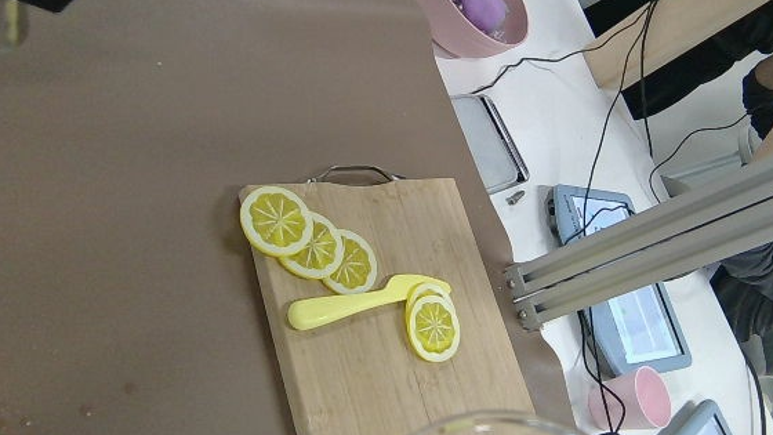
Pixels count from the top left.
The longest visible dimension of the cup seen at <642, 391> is 10 centimeters.
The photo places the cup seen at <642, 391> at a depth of 80 centimeters.
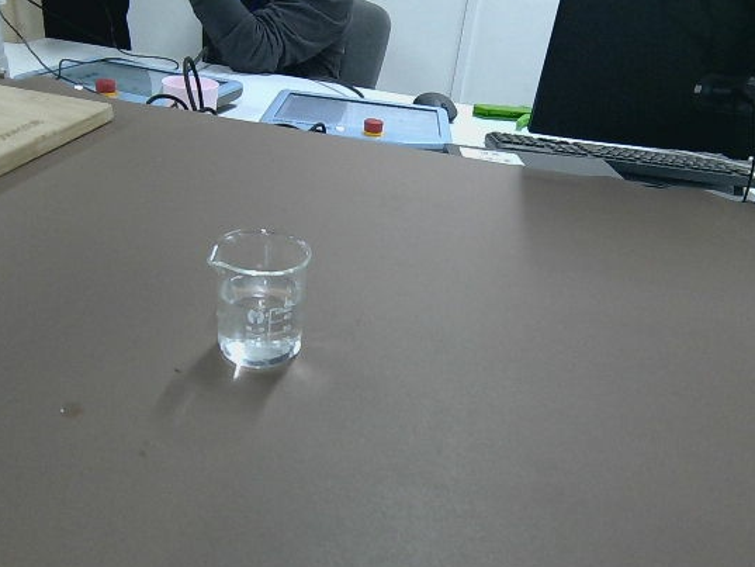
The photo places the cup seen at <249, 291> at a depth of 32 centimeters.
